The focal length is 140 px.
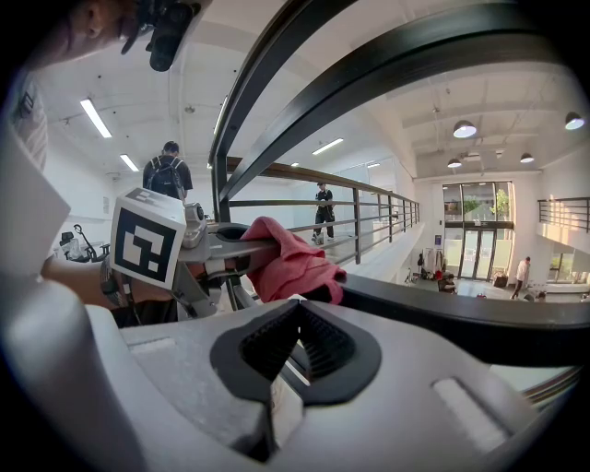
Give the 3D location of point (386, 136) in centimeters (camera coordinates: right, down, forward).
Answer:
(165.8, -184.0, 208.4)

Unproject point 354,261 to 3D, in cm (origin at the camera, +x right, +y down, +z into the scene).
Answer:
(61.2, 31.1, 148.0)

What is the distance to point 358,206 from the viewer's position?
4.328 feet

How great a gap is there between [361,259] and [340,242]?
51.3 centimetres

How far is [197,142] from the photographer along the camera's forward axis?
3.238 metres

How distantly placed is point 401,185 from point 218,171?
4723 mm

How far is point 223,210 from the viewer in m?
0.461

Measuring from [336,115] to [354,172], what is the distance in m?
5.197

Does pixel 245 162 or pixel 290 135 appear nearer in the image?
pixel 290 135

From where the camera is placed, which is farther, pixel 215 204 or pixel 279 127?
pixel 215 204

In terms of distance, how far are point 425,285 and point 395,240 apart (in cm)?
433.6

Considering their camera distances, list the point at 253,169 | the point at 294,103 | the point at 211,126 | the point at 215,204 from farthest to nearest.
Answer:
the point at 211,126
the point at 215,204
the point at 253,169
the point at 294,103

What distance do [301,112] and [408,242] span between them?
3.473m

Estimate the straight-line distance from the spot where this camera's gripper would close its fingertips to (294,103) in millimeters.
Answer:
180

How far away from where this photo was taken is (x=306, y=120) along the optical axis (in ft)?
0.360

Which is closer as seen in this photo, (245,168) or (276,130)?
(276,130)

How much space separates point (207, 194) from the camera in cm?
495.6

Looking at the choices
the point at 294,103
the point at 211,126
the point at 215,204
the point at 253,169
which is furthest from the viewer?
the point at 211,126

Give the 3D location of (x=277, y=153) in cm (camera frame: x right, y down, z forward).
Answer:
(-2.9, -10.9, 17.4)

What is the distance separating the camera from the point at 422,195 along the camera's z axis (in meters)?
4.789

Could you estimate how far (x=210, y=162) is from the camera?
0.523 metres

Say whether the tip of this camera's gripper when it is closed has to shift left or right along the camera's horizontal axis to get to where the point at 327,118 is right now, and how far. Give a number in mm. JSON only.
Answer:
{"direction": "right", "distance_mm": 33}

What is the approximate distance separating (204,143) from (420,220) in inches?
343.16

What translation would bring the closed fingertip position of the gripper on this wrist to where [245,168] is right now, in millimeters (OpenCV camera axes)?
(-86, -165, 112)

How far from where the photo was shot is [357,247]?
137.5 cm

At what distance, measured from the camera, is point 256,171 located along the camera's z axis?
0.758ft
